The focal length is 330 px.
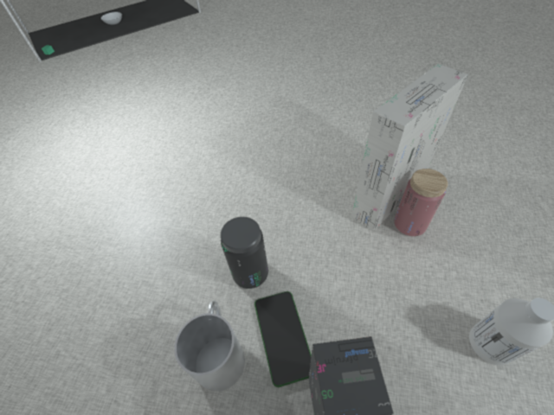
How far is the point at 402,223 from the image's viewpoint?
65.7 centimetres

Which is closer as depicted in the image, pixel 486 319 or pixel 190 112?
pixel 486 319

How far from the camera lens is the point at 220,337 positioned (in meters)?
0.562

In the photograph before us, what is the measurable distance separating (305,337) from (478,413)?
10.66 inches

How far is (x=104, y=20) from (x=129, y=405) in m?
1.522

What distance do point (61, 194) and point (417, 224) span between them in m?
0.831

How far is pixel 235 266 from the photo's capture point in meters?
0.555

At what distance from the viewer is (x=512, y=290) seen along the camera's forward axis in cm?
59.3

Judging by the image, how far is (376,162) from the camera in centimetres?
56.4

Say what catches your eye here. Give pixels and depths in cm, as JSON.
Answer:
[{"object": "phone", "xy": [283, 339], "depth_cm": 55.3}, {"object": "mug", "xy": [209, 350], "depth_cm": 55.2}, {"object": "jar", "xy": [420, 201], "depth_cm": 59.0}, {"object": "bottle", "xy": [512, 330], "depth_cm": 44.5}]

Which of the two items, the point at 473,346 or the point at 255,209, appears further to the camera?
the point at 255,209

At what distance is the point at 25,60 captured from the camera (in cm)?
128.1

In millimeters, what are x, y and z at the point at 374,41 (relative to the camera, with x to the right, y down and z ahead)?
(364, -624, 1219)

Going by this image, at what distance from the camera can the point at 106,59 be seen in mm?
1247

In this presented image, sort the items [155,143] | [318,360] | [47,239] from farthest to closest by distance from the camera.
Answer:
[155,143] > [47,239] > [318,360]

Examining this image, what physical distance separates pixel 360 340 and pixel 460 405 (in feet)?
0.868

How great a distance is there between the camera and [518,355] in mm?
473

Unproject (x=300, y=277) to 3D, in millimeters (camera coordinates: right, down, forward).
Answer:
(46, 135, 632)
